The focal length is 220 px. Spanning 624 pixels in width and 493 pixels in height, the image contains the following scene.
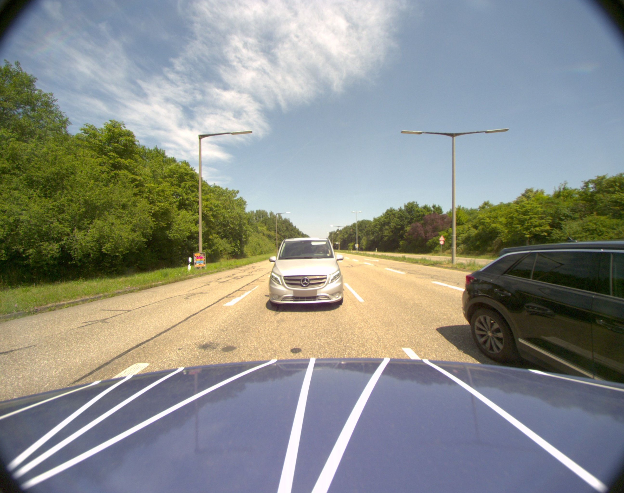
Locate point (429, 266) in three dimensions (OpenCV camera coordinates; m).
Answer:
(8.46, 1.25, 15.91)

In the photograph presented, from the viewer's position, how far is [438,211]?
1824 inches

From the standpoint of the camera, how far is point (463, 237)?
117ft

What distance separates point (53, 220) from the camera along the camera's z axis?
879 cm

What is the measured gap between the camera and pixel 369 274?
12.9 metres

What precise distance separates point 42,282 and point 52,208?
4.45 m

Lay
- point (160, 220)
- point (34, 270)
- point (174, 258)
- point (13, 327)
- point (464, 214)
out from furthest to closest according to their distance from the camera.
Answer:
point (464, 214) > point (174, 258) > point (160, 220) > point (34, 270) > point (13, 327)

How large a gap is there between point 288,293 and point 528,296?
3.93 metres

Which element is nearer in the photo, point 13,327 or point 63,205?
point 13,327

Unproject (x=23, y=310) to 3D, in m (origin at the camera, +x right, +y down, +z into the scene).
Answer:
(-7.25, 1.54, 5.48)

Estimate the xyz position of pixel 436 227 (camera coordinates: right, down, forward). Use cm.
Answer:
(2411, -413, 4303)

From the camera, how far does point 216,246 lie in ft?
82.9

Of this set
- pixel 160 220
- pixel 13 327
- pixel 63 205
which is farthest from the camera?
pixel 160 220

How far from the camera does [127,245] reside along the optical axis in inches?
420

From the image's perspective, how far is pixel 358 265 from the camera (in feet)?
61.2

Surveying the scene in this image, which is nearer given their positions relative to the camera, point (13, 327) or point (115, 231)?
point (13, 327)

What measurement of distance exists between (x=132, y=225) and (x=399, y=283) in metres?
13.3

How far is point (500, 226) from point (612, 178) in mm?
9581

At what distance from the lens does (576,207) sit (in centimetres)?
2418

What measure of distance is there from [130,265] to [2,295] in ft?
22.2

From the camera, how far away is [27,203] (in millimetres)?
8825

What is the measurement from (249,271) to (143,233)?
21.5 ft
